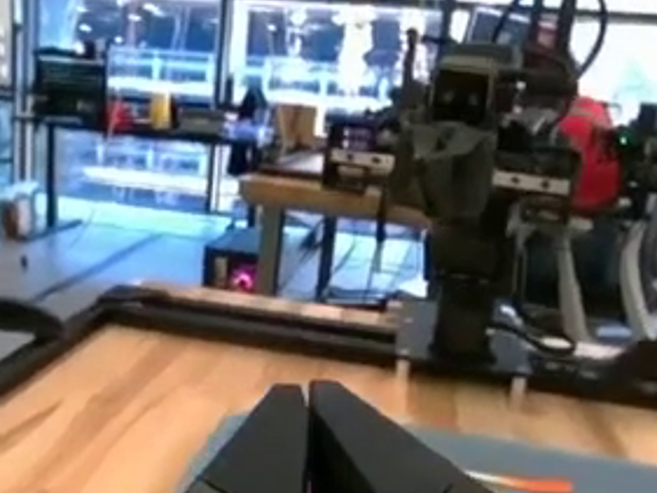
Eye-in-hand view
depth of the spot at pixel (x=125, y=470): 50 cm.
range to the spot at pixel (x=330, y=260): 336 cm.
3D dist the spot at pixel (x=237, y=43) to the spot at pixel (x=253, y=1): 28 cm.
